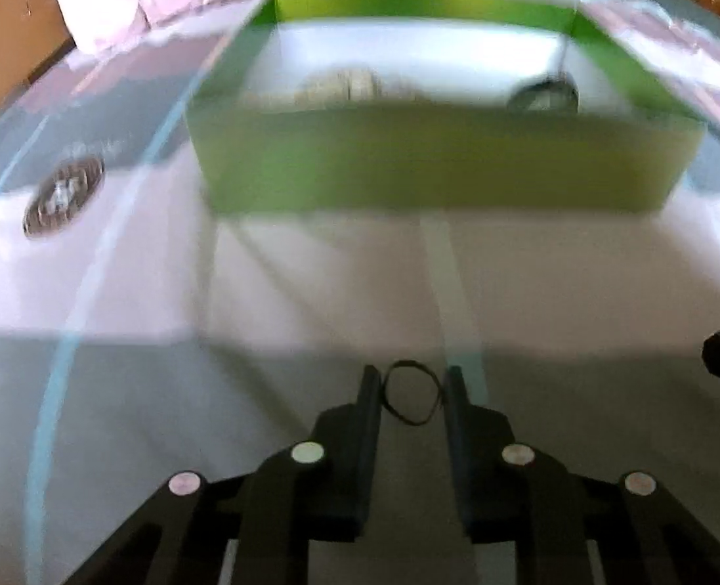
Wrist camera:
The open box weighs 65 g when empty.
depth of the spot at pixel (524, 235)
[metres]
0.200m
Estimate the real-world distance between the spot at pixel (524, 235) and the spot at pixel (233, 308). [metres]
0.152m
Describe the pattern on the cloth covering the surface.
wide bands with pale blue stripes
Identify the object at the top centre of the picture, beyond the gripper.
an open green box
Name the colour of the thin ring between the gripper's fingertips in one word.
black
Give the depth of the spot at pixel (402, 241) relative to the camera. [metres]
0.200m
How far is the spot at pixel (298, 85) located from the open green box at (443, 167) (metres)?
0.177m
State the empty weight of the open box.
65 g
